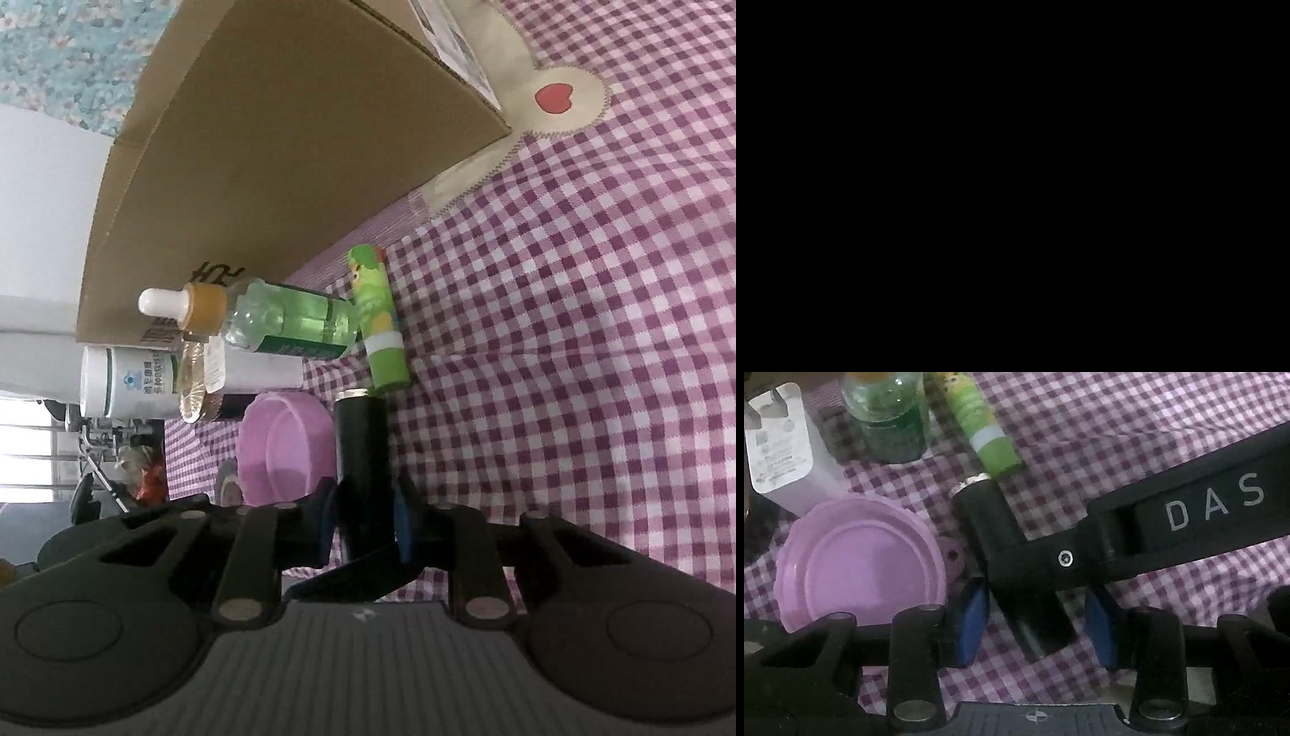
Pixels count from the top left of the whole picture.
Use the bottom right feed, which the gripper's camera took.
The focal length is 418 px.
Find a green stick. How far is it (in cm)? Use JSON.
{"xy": [976, 417], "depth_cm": 17.3}
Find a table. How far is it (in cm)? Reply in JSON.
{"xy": [1148, 395], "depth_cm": 20.5}
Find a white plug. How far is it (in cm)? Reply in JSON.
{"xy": [780, 450], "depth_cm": 12.7}
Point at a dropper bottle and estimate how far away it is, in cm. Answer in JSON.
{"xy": [883, 395], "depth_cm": 12.7}
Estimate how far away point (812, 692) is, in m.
0.06
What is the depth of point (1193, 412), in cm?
20.5
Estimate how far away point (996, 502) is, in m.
0.16
